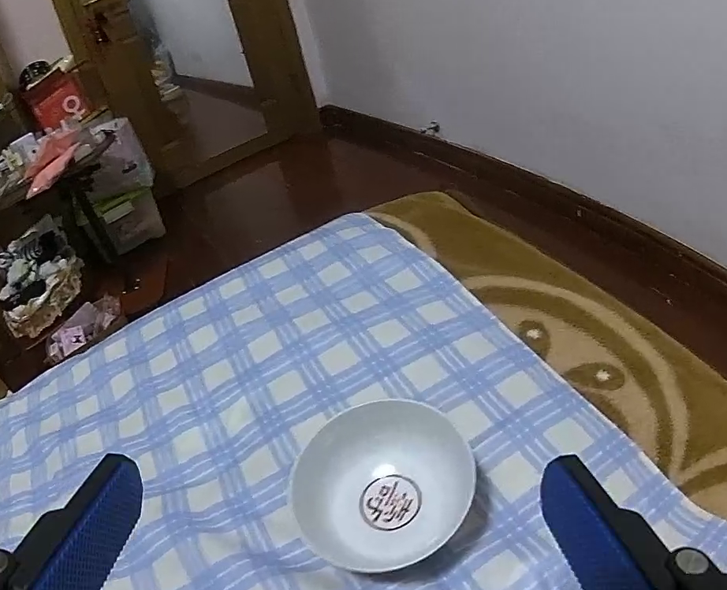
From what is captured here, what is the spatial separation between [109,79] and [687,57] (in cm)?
187.3

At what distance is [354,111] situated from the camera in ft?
6.64

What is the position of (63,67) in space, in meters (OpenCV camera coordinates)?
(-1.062, -0.840, 1.366)

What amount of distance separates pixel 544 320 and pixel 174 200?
1.85 metres

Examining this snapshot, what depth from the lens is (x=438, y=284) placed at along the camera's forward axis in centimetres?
47.4

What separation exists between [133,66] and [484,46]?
1.32 metres

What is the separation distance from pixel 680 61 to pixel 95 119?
179.1 cm

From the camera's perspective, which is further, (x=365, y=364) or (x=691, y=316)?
(x=691, y=316)

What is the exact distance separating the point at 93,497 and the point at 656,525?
32.1 cm

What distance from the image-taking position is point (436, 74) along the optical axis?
146.1cm

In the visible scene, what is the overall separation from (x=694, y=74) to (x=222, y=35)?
5.861ft

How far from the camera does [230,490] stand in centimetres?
34.0

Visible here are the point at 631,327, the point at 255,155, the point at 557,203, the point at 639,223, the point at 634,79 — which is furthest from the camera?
the point at 255,155

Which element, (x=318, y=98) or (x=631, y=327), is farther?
(x=318, y=98)

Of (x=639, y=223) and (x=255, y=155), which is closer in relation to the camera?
(x=639, y=223)

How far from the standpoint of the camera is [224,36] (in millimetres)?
1818

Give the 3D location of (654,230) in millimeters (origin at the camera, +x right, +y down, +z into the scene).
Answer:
(722, -168, 1048)

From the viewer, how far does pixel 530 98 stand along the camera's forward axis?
46.96 inches

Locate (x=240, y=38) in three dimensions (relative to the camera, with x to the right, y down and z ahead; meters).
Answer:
(-0.503, -1.089, 1.806)

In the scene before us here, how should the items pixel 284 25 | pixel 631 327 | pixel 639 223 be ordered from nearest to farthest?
pixel 631 327
pixel 639 223
pixel 284 25

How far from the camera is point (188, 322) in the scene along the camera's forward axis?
500mm

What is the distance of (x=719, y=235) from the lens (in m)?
0.88

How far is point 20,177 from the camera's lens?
107.9 cm
